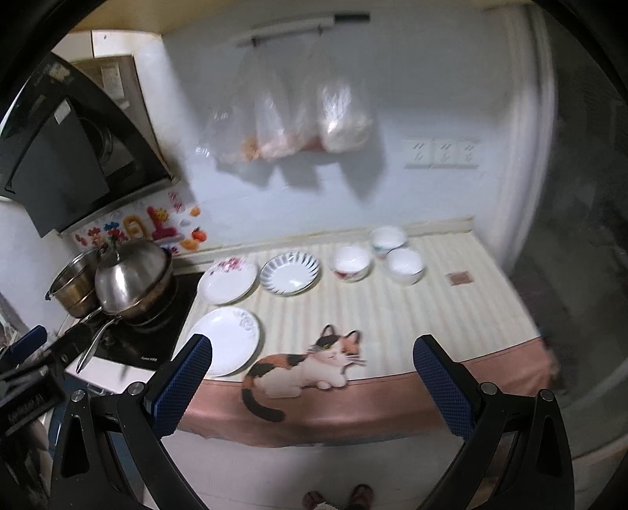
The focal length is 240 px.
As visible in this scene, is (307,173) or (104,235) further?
(104,235)

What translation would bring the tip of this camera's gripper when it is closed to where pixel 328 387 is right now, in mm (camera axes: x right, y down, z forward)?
(33, 210, 330)

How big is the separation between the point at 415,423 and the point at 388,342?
0.659 ft

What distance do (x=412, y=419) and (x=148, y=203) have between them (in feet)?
3.280

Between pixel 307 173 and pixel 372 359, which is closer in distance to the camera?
pixel 372 359

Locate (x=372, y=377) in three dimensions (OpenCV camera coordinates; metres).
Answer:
(0.126, 0.228, 0.462)

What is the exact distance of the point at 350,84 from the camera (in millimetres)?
410

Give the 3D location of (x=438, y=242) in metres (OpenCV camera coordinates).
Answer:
(0.429, -0.086, 0.748)

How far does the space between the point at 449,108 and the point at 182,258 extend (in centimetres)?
105.0

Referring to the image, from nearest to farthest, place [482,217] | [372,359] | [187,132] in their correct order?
[372,359] < [187,132] < [482,217]

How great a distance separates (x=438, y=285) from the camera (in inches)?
24.14

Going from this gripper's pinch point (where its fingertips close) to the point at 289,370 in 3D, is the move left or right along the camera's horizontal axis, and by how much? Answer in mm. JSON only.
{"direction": "left", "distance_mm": 50}

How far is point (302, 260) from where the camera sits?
30.37 inches

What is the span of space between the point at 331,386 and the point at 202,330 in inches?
14.86

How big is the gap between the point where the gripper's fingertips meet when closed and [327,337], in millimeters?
444

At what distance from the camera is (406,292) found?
61.6 cm

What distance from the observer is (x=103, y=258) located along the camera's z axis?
546 millimetres

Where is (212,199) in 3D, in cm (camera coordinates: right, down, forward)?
(-31.7, -21.9, 71.0)

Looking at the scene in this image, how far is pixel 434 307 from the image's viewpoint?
562mm

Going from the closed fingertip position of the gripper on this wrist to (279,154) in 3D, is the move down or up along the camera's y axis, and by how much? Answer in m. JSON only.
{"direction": "up", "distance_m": 0.298}

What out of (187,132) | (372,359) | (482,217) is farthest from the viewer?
(482,217)

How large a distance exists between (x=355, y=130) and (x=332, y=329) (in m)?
0.453

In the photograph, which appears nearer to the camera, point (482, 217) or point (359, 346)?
point (359, 346)

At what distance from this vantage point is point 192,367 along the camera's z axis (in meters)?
0.092

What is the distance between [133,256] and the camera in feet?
1.827

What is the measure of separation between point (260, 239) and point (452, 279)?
631 mm

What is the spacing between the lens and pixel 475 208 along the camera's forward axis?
711 mm
